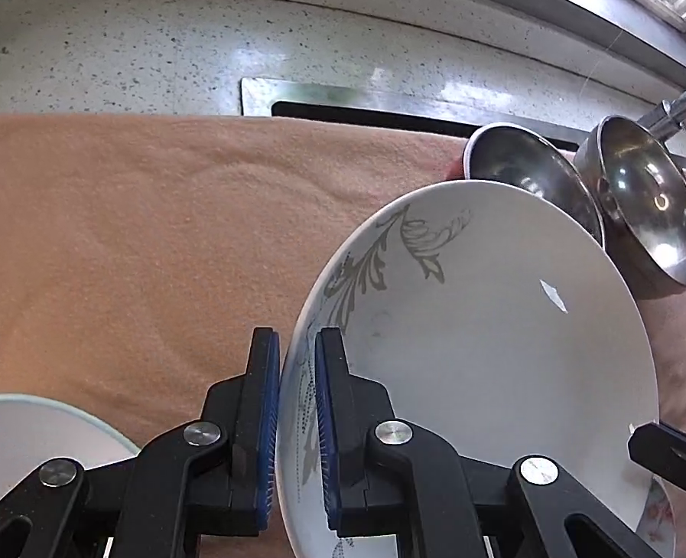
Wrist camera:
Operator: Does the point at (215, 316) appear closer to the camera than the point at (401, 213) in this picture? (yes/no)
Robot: no
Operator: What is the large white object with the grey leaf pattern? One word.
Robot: Plate
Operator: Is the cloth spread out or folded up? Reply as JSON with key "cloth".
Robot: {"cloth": "spread out"}
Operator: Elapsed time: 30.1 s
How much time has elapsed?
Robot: 30.1 seconds
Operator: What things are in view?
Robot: A white plate with a leaf pattern, two shiny metal bowls, part of another pale dish, a peach cloth, a speckled countertop and black gripper fingers.
